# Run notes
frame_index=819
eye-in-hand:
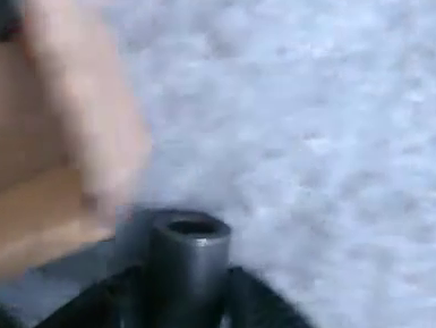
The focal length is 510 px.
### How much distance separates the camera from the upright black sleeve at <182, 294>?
Approx. 9.9 cm

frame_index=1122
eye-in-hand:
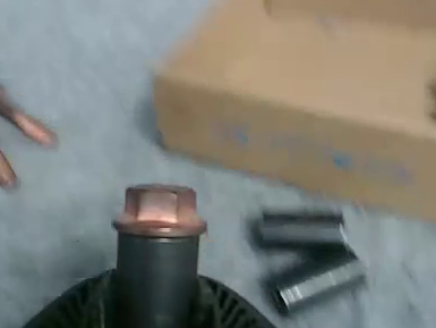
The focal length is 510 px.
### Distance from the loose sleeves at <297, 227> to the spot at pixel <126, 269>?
Approx. 11.9 cm

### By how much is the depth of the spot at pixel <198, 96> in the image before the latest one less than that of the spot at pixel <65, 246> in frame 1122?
13.5 cm

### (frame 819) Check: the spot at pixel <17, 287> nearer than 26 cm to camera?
Yes

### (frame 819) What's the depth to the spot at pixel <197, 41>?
Approx. 10.2 cm

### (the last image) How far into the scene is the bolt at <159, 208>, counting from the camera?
Approx. 11.4 cm

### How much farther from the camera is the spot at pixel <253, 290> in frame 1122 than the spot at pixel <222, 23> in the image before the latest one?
11.3 cm

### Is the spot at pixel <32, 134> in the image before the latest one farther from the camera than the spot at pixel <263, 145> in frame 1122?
No

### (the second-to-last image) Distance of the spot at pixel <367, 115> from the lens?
Approx. 10.5 cm

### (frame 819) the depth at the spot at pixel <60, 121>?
Approx. 10.5 cm

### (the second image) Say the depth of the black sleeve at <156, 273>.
Approx. 11.0 cm

